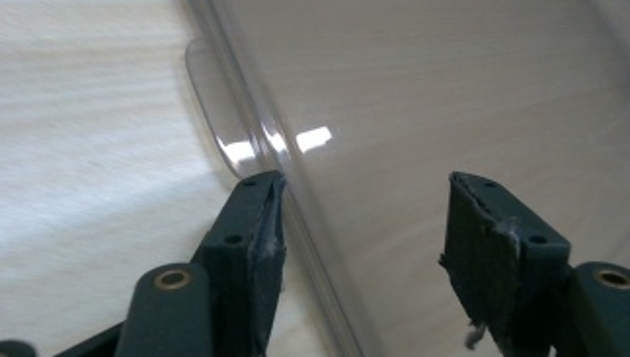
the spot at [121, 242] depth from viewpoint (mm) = 94
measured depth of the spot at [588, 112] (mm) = 233
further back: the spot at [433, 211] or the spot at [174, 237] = spot at [433, 211]
